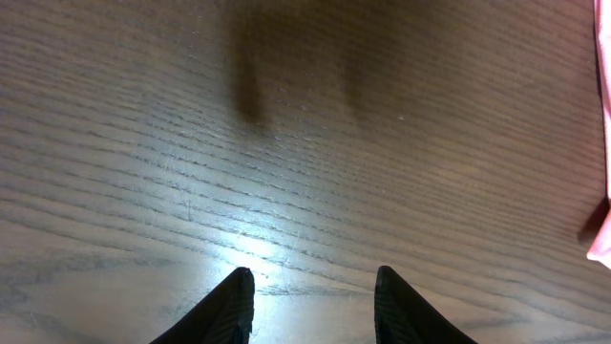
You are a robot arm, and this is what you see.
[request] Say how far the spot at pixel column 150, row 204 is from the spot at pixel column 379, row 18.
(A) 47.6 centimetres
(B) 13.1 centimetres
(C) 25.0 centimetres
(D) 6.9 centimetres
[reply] B
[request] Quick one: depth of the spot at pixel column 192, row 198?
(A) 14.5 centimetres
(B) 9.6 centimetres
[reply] A
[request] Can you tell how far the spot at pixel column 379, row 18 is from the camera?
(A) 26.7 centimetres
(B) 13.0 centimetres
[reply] B
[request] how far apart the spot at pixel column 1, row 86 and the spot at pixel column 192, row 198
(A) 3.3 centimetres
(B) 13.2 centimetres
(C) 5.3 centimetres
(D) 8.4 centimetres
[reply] D
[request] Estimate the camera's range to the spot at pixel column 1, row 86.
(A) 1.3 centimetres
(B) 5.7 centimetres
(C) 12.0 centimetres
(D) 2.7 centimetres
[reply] C
